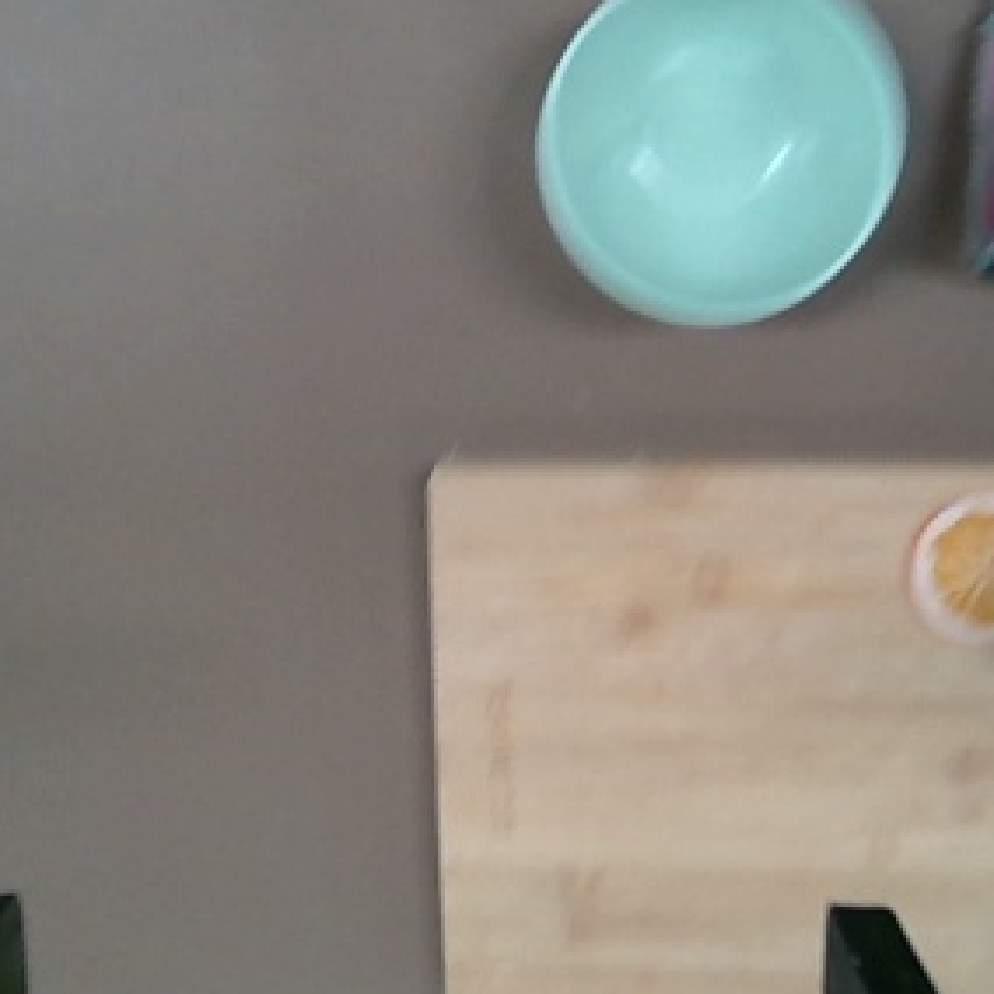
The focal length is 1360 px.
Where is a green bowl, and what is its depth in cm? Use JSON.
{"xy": [722, 113], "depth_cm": 49.1}
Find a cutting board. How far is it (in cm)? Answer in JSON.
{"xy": [708, 736], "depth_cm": 54.1}
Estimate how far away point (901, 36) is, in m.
0.496
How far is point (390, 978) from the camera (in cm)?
58.9
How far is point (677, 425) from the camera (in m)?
0.531
